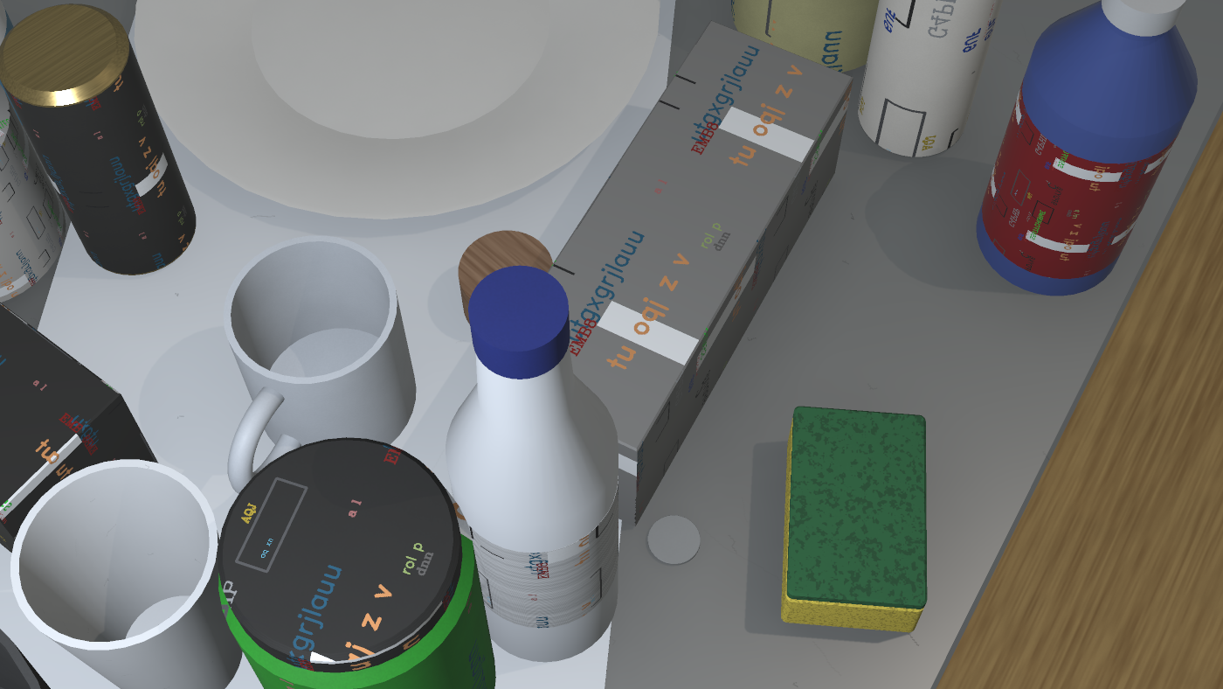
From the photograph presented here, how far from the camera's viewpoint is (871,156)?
813 mm

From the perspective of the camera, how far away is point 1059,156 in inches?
27.24

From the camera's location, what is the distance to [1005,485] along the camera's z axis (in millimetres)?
726

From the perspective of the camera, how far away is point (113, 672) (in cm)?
61.3

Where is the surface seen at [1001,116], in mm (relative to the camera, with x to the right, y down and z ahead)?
(192, -112, 825)

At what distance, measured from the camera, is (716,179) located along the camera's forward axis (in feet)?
2.345

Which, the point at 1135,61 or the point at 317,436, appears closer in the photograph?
the point at 1135,61

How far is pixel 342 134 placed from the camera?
2.669ft

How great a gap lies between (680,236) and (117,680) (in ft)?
0.930

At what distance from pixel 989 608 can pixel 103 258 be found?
0.921 meters

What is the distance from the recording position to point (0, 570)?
706mm

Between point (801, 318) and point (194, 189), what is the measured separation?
0.970 feet

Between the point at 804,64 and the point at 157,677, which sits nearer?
the point at 157,677

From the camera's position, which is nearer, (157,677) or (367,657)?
(367,657)

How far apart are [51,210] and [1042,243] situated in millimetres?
447

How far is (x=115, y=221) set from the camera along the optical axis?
736 millimetres

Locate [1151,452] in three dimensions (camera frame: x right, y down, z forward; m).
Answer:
(0.490, 0.098, 1.521)
